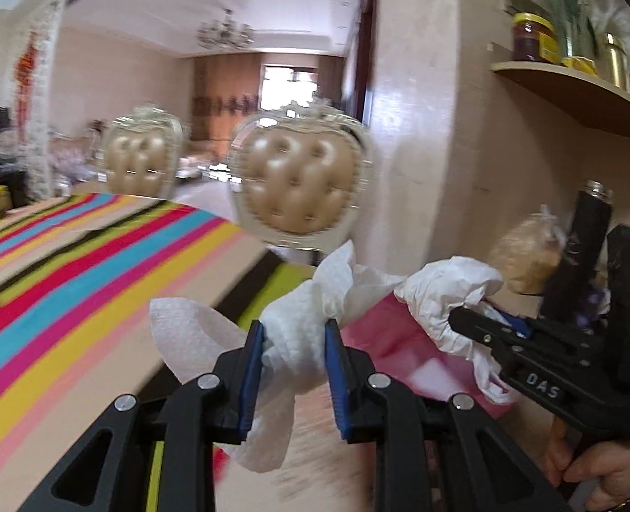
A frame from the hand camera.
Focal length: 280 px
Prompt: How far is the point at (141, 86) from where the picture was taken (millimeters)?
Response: 3290 millimeters

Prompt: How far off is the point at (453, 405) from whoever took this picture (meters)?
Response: 0.065 meters

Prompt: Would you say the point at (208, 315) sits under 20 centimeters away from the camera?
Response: yes

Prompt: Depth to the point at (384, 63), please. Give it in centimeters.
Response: 97.2 centimeters

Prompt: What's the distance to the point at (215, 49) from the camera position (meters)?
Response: 3.014 meters

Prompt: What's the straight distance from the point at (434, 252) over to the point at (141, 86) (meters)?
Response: 4.960 meters

